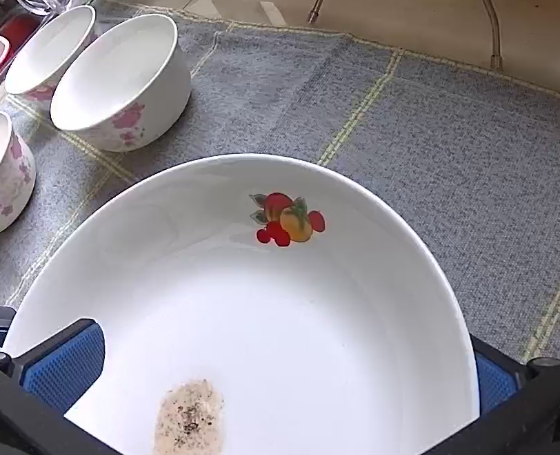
[request] Locate a grey mat and estimate the distance from the camera (millimeters). Answer in JSON.
[reply] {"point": [496, 163], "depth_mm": 246}
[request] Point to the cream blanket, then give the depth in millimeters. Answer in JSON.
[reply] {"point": null, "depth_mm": null}
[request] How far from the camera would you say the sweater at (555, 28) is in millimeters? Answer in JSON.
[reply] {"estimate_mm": null}
[request] Is a plate visible? Answer in JSON.
[reply] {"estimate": true}
